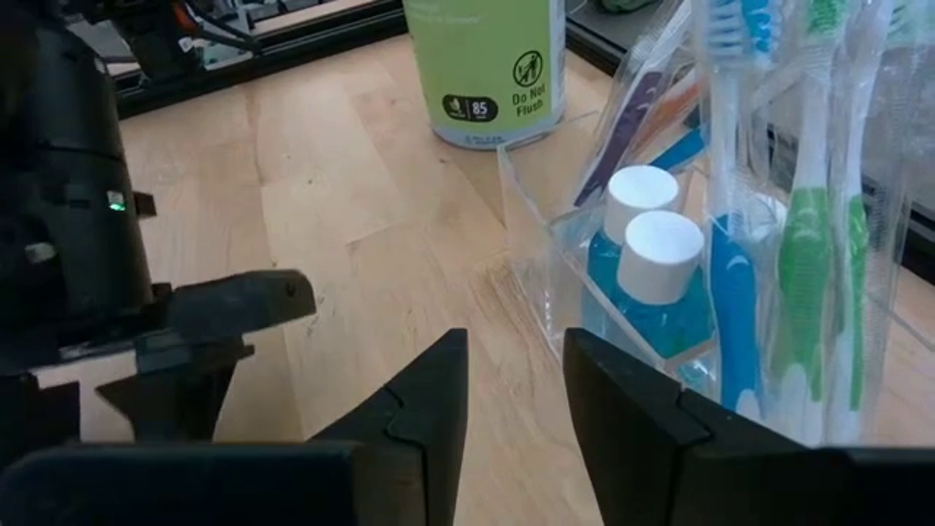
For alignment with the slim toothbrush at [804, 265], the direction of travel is right.
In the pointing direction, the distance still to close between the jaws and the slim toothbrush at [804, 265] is 19 millimetres.
